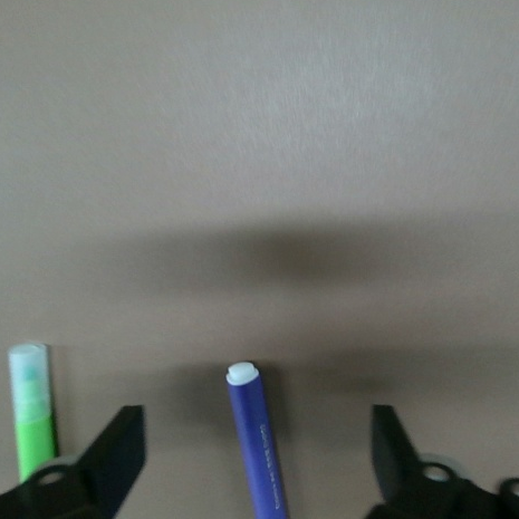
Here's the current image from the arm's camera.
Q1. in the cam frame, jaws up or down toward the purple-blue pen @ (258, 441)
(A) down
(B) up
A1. (A) down

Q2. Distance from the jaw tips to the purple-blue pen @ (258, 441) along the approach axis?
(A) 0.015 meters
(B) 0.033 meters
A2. (B) 0.033 meters

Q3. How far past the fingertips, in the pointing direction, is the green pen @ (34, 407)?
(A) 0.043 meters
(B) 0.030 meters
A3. (A) 0.043 meters

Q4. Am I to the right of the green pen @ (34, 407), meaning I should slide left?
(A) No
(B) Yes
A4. (B) Yes

